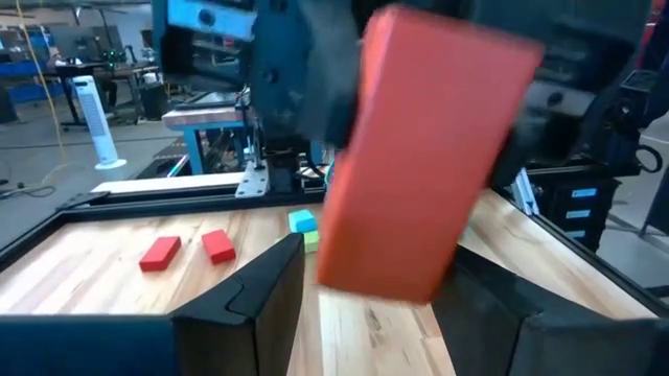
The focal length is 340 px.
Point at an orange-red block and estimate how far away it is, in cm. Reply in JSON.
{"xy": [154, 262], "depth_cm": 41.8}
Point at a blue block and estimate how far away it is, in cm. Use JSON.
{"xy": [300, 218], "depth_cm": 47.1}
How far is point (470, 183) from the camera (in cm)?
7.8
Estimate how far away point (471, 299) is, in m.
0.076
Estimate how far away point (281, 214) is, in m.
0.545
